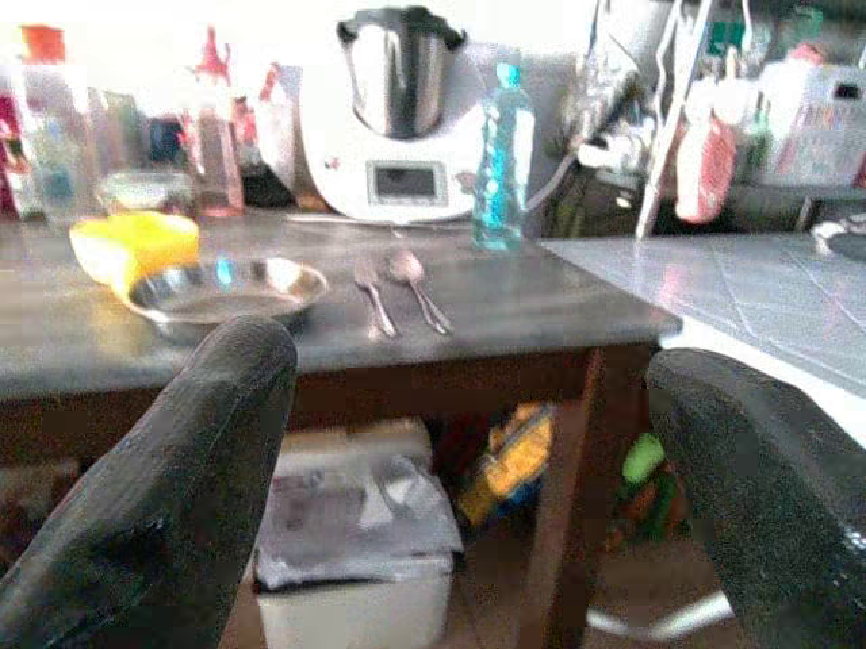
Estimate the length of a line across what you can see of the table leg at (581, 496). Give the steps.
Physical span ≈ 8.0 cm
Edge pixels: (543, 490), (612, 502)
Span in pixels = √((612 - 543)² + (502 - 490)²) = 70 px
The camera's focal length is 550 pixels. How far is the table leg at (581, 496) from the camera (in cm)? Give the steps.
Distance from the camera = focal length × physical span / span in pixels = 550 × 8.0 / 70 = 62.9 cm
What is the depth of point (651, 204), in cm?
86.9
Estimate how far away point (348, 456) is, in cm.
102.0
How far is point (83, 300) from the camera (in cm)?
50.3
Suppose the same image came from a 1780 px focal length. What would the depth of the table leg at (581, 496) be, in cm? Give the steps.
Distance from the camera = focal length × physical span / span in pixels = 1780 × 8.0 / 70 = 203.4 cm
